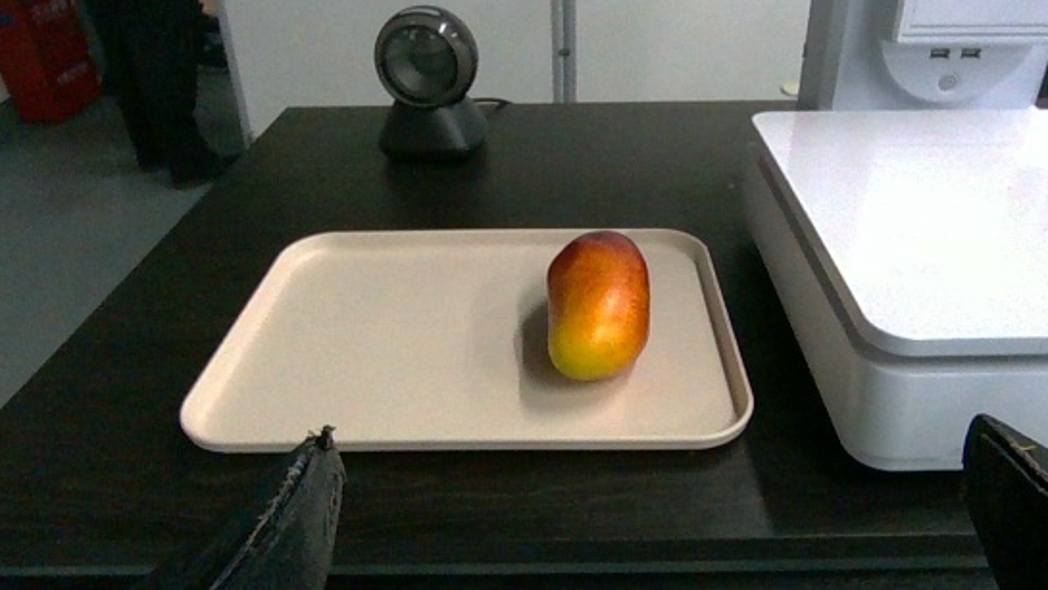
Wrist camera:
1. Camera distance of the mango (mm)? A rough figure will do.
421 millimetres from the camera.
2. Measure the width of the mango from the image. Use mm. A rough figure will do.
Approximately 57 millimetres.
